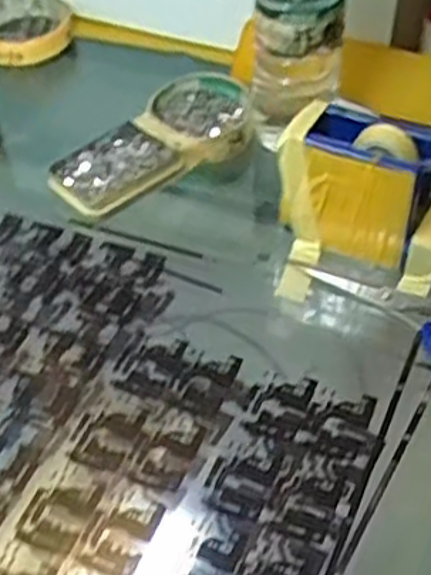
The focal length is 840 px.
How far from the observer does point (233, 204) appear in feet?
2.946

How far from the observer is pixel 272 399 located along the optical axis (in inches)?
20.27

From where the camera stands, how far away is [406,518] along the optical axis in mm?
718

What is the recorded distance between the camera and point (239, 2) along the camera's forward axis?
77.0 centimetres

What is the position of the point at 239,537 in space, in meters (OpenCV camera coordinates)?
(0.013, 0.137, 0.447)

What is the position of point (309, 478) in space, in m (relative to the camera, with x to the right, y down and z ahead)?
(0.054, 0.110, 0.474)

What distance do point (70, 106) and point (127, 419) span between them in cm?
44.2

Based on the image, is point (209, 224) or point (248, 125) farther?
point (209, 224)

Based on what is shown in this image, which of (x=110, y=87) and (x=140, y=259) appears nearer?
(x=140, y=259)

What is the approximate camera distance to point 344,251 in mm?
605

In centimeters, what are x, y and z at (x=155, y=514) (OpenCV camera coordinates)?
(-3.4, 12.7, 45.9)

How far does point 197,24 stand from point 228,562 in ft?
1.781

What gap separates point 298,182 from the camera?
589 mm

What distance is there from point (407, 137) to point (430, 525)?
34.5 centimetres

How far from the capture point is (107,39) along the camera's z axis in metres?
0.827

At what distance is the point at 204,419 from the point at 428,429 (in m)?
0.266

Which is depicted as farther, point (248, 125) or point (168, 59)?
point (168, 59)

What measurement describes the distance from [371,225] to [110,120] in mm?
366

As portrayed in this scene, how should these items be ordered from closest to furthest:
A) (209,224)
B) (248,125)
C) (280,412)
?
1. (280,412)
2. (248,125)
3. (209,224)

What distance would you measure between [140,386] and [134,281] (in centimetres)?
9.5

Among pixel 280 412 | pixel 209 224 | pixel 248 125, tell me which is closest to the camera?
pixel 280 412

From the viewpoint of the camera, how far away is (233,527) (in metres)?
0.451

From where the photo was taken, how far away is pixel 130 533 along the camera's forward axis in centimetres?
45.1
